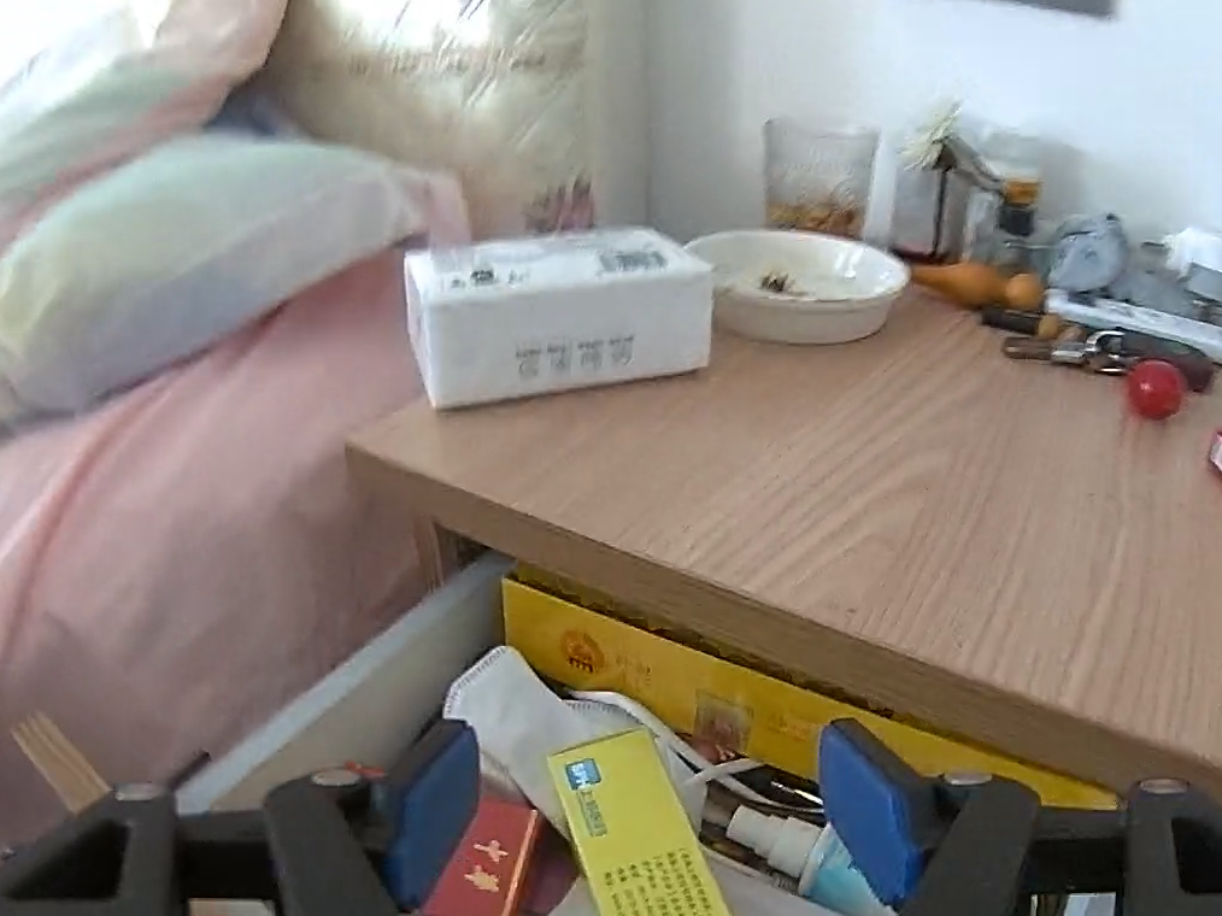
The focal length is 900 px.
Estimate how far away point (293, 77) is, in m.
0.680
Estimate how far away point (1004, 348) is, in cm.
46.8
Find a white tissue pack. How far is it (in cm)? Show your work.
Pixel: (503, 319)
Opposite edges: (410, 332), (712, 293)
Apparent size = sqrt((712 - 410)^2 + (332 - 293)^2) = 305 px
Physical size: about 13.9 cm
Depth = focal length * physical size / apparent size = 900 * 13.9 / 305 = 41.0 cm
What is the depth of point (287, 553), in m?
0.458
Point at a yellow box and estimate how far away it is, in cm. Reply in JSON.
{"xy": [751, 711], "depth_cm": 35.7}
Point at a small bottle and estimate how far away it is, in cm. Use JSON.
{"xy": [804, 852], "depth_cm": 33.2}
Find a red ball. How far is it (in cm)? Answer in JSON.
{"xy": [1152, 379], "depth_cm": 39.9}
